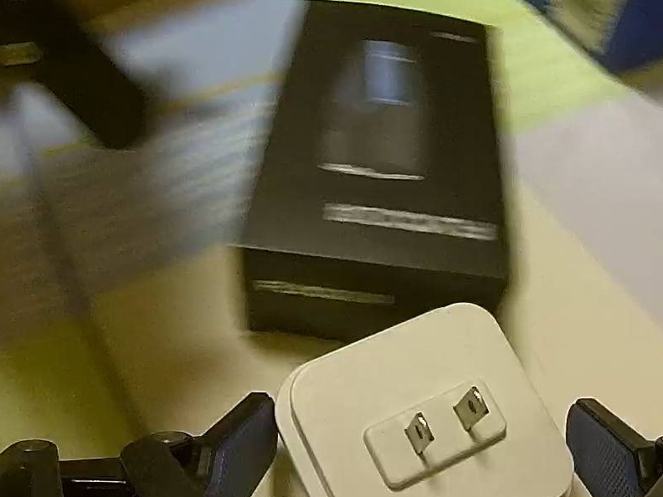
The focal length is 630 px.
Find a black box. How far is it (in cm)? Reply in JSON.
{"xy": [375, 221], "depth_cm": 16.6}
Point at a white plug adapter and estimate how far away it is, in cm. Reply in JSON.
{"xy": [422, 440], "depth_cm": 12.1}
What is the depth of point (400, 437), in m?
0.122
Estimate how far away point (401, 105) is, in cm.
19.4
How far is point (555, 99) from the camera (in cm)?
28.5
